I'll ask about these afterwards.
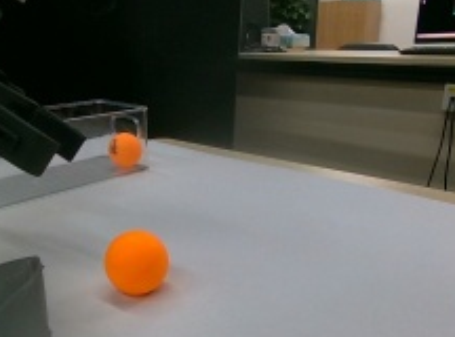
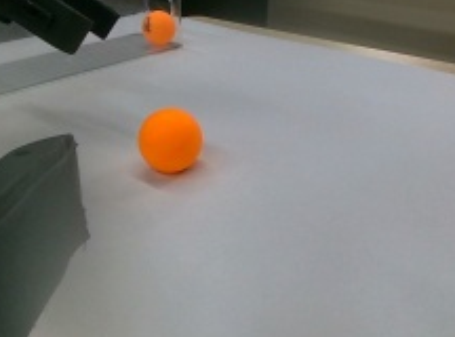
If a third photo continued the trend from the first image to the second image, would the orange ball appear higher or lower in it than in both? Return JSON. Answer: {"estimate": "higher"}
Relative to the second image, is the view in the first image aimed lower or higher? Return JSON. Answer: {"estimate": "higher"}
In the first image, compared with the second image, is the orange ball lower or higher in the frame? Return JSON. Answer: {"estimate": "lower"}
